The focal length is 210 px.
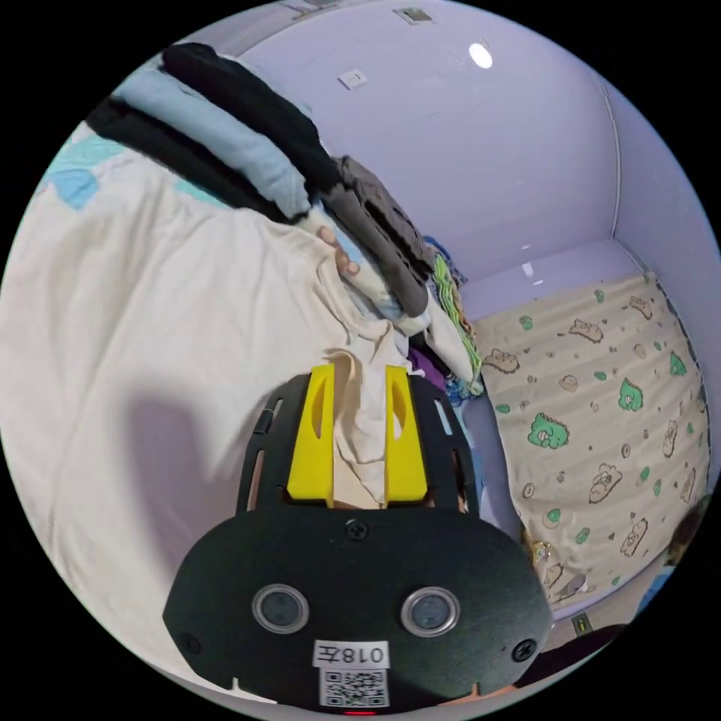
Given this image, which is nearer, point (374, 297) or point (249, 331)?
point (249, 331)

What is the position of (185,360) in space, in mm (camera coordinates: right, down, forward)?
(-110, -4, 104)

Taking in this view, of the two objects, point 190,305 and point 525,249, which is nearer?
point 190,305

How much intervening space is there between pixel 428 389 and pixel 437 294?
1109 mm

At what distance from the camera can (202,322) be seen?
120 mm

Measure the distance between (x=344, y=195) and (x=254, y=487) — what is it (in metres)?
0.326

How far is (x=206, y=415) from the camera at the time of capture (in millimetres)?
109

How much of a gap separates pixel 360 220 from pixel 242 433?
29.6 centimetres

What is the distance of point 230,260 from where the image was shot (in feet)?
0.488

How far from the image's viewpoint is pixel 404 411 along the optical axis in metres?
0.094

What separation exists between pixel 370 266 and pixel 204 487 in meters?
0.339

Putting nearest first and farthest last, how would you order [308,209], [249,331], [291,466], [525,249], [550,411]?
1. [291,466]
2. [249,331]
3. [308,209]
4. [550,411]
5. [525,249]

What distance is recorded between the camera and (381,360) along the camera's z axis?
0.392 metres

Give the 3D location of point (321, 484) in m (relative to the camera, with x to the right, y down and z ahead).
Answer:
(-0.014, 0.040, 0.064)

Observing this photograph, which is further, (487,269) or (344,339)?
(487,269)

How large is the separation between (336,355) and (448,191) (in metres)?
1.330

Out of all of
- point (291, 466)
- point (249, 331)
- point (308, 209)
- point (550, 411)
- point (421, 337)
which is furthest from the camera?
point (550, 411)

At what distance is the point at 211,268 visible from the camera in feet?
0.431

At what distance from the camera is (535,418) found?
90.9 centimetres

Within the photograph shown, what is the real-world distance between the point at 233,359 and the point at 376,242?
0.263 metres

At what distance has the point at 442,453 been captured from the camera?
0.074 m

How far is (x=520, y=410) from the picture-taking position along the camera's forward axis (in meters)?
0.965

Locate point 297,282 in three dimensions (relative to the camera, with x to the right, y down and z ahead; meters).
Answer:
(-0.075, -0.098, 0.228)
